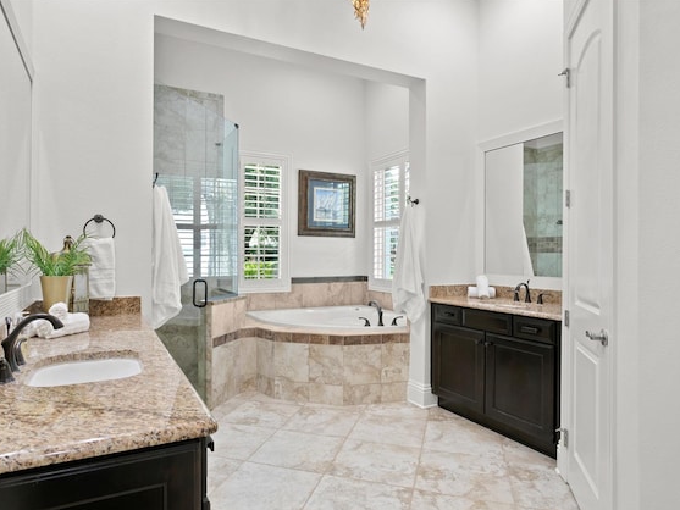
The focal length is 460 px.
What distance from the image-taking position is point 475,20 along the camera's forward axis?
12.8ft

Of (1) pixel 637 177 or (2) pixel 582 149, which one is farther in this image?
(2) pixel 582 149

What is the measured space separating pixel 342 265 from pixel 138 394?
4.16 m

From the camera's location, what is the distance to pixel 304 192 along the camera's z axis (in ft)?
16.5

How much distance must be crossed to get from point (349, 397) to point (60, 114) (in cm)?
272

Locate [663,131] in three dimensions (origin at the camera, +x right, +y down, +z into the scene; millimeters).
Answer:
(1008, -386, 1435)

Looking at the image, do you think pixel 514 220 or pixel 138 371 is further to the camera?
pixel 514 220

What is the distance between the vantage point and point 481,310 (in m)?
3.15

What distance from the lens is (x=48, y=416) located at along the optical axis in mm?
1015

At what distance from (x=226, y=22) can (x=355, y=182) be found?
8.95 ft

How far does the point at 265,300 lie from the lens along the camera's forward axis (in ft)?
15.7

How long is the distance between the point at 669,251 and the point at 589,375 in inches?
31.0

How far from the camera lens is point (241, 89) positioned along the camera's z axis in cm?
467

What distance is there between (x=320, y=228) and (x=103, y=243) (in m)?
2.92

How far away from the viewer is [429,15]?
3662 millimetres

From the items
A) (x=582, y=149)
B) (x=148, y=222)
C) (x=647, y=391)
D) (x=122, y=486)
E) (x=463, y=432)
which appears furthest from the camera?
(x=463, y=432)

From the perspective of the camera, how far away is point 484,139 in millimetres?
3811

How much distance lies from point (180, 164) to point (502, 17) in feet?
9.33

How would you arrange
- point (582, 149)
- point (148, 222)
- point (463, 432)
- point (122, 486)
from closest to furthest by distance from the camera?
point (122, 486) → point (582, 149) → point (148, 222) → point (463, 432)

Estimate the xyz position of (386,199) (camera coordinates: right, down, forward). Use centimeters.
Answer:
(52, -62, 513)

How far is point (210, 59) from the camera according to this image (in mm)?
4456

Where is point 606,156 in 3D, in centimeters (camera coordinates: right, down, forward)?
(102, -38, 176)

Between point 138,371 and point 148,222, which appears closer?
point 138,371
